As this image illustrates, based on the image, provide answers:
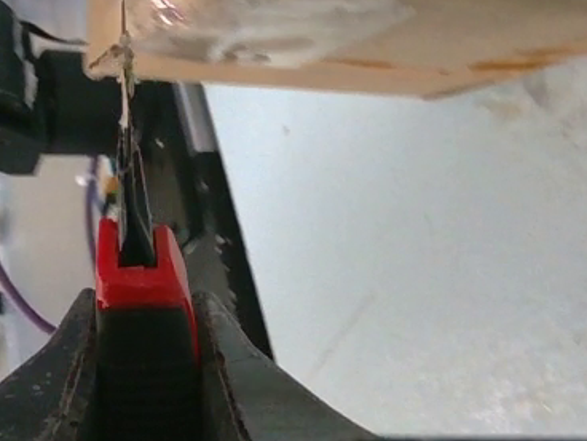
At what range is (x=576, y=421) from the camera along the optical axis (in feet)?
0.664

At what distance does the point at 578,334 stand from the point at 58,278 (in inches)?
18.98

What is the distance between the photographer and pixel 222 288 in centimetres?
35.0

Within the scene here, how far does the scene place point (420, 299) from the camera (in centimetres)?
24.7

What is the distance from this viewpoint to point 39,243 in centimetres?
64.2

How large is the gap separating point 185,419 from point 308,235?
19.9 centimetres

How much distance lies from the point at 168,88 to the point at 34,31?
83 mm

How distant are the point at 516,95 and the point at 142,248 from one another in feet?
0.461

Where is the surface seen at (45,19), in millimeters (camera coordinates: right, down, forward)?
(-229, -186, 605)

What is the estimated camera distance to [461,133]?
0.757 feet

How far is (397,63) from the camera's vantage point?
0.174 metres

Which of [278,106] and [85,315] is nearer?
[85,315]

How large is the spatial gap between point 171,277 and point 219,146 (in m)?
0.261

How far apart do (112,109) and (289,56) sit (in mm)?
242

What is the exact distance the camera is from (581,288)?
200 millimetres

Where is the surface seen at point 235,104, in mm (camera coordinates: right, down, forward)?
(-30, -57, 340)

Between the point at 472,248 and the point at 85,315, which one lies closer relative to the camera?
the point at 85,315

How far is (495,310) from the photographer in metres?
0.222

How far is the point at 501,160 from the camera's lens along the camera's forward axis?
0.219 meters

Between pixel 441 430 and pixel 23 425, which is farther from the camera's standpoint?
pixel 441 430

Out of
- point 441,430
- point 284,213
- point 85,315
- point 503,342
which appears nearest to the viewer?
point 85,315

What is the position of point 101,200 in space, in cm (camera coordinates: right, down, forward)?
(-13.9, -1.4, 47.9)

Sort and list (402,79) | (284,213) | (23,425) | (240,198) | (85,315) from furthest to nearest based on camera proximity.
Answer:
(240,198), (284,213), (402,79), (85,315), (23,425)
